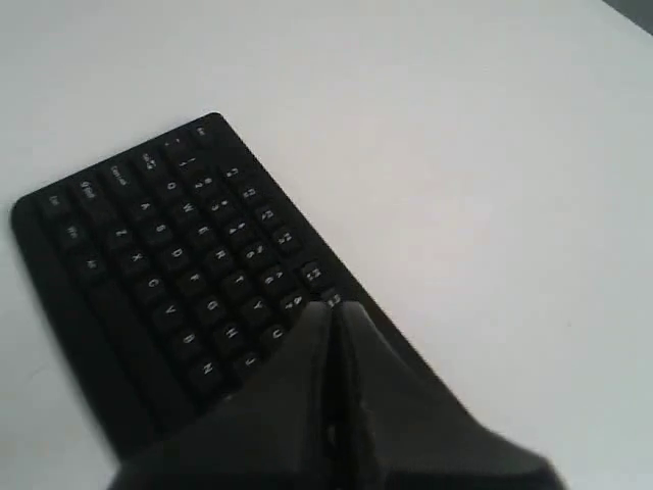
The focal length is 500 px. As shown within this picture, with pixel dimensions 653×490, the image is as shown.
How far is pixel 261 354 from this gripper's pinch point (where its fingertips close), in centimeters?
14.0

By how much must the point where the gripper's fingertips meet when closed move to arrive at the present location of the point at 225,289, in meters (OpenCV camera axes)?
(-0.055, 0.001, 0.147)

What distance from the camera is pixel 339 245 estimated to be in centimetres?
31.0

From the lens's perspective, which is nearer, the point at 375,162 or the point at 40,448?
the point at 40,448

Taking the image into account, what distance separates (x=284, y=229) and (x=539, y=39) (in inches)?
12.23

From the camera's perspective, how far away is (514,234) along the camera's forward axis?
334 mm

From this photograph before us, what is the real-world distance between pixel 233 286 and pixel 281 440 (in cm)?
21.3

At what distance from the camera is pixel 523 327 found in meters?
0.300

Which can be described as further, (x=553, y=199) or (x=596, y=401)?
(x=553, y=199)

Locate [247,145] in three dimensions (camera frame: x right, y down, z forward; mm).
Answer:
(-54, -54, 344)

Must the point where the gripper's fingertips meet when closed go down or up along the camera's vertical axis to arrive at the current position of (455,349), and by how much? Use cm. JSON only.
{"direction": "down", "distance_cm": 3.7}

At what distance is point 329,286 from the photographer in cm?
27.3

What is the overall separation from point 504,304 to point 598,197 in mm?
120

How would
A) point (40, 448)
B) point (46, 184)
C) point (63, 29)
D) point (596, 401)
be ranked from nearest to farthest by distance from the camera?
point (40, 448) → point (596, 401) → point (46, 184) → point (63, 29)

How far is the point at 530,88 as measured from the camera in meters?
0.411

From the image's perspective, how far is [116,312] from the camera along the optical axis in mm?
258

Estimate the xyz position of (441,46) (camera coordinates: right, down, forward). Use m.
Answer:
(0.097, -0.150, 0.426)

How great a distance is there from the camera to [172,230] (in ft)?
0.933

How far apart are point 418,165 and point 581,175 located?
121 millimetres

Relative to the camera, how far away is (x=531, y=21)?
45.8cm

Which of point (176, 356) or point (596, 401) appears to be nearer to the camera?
point (176, 356)

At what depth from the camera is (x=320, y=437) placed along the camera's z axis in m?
0.064

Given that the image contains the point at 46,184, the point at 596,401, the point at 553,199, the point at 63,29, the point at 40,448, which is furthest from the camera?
the point at 63,29

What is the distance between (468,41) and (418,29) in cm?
4.4

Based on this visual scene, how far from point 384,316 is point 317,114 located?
0.164m

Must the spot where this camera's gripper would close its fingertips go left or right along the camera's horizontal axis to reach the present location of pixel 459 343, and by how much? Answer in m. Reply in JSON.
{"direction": "right", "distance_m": 0.075}

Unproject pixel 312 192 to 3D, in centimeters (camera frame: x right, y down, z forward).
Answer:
(-0.9, -2.1, 32.9)
